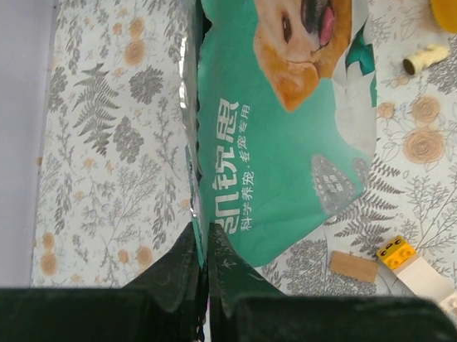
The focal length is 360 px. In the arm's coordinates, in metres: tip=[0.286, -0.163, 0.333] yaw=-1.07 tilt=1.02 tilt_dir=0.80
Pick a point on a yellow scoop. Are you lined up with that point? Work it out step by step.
Yellow scoop: at (453, 5)
Spot straight below the gripper: (320, 222)
Offset right in the picture: about 0.140 m
Offset up in the picture: about 0.214 m
Picture right, in the arm's axes = (cos(yaw), sin(yaw)) = (cos(-1.07), sin(-1.07)) = (0.480, -0.877)
Picture up, in the arm's axes = (-sin(yaw), cos(yaw)) = (0.877, 0.480)
Move = offset right * picture right + offset up * picture up = 0.140 * (0.480, -0.877) + 0.214 * (0.877, 0.480) = (0.255, -0.020) m
Goal = tip + move = (0.286, -0.163) + (0.255, -0.020) = (0.541, -0.183) m
Distance to move = sqrt(0.255^2 + (-0.020)^2) = 0.256 m
Lined up (within 0.02 m)? 0.256 >= 0.02, so no
